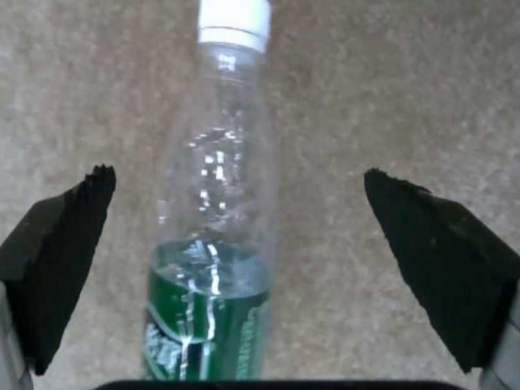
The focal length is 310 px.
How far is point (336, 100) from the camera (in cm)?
17.4
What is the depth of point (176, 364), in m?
0.137
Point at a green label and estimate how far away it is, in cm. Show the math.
Location: (202, 336)
Opposite edges: (146, 323), (264, 334)
Size in the image = sqrt((264 - 146)^2 + (334 - 323)^2) = 119 px
Real size: about 5.5 cm
Depth = focal length * real size / size in the image = 310 * 5.5 / 119 = 14.3 cm
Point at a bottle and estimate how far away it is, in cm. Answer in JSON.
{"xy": [210, 278], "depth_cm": 13.9}
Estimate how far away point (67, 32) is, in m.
0.188
